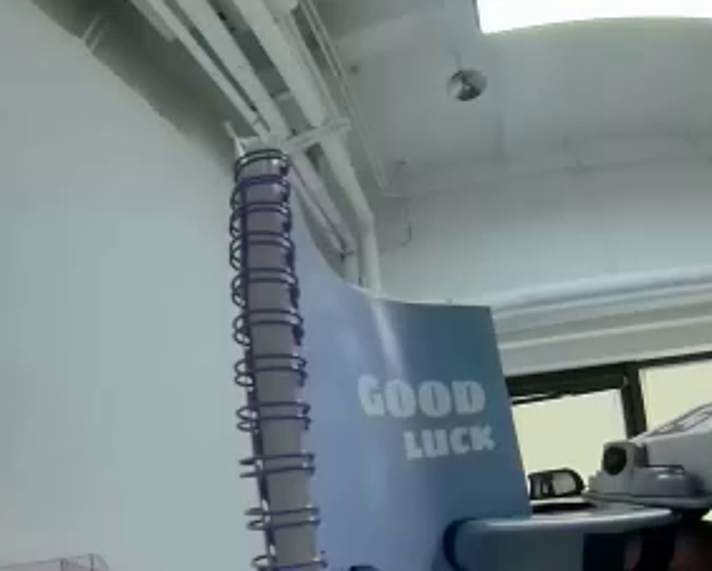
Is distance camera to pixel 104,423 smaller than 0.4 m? nope
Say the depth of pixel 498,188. 2.61 m
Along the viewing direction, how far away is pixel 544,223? 2.41 m
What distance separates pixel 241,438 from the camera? 1.46 m
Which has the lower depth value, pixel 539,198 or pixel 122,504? pixel 122,504
